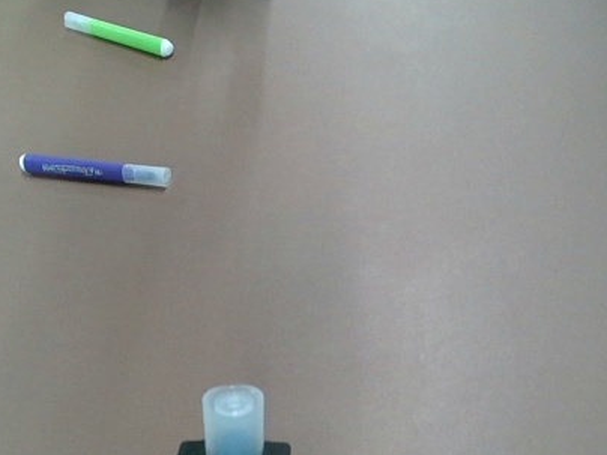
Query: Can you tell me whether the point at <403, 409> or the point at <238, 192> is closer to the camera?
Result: the point at <403, 409>
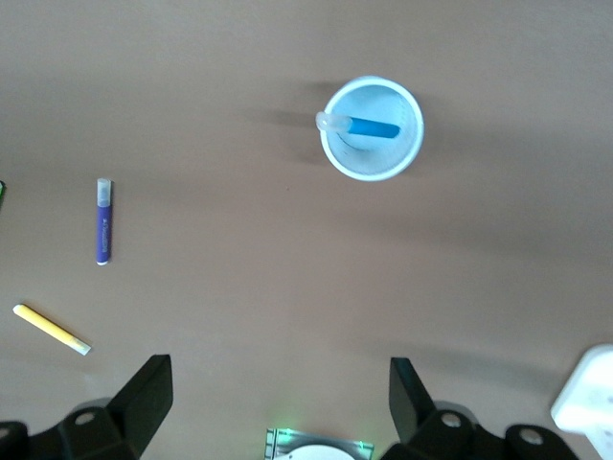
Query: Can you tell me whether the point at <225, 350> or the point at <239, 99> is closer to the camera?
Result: the point at <239, 99>
